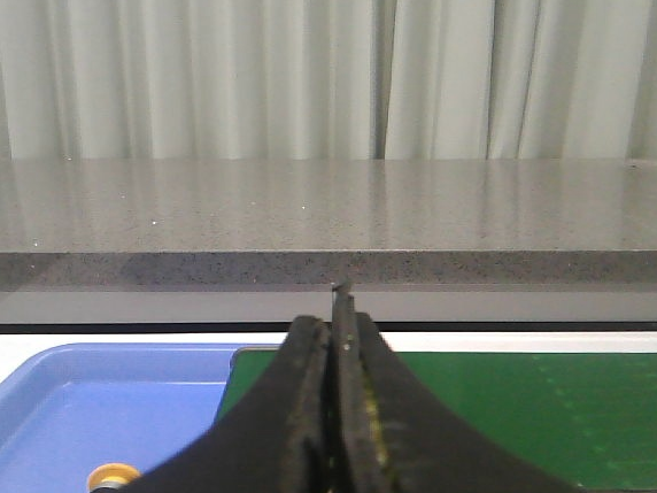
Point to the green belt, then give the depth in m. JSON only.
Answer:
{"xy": [538, 413], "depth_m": 0.371}

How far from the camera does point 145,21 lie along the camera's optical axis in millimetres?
1100

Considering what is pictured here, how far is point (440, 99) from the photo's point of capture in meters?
1.148

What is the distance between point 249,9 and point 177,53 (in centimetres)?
16.9

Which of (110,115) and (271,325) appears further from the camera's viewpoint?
(110,115)

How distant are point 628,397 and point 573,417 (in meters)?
0.052

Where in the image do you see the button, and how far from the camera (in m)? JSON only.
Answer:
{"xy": [111, 478], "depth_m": 0.362}

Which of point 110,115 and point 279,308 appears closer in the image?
point 279,308

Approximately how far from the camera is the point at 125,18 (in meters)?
1.092

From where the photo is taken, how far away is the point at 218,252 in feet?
1.964

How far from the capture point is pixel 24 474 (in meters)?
0.412

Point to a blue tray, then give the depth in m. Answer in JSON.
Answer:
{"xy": [30, 417], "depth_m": 0.474}

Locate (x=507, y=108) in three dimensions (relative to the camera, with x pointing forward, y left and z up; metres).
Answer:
(1.149, -0.367, 0.283)

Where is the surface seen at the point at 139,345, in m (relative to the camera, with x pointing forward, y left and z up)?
(0.532, 0.176, -0.091)

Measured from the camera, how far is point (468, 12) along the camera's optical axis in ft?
3.572

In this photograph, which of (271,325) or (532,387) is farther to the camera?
(271,325)

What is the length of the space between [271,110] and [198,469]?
1142mm

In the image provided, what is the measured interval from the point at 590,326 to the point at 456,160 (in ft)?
2.026

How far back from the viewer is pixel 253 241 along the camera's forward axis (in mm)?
630

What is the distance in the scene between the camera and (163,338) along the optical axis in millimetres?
612
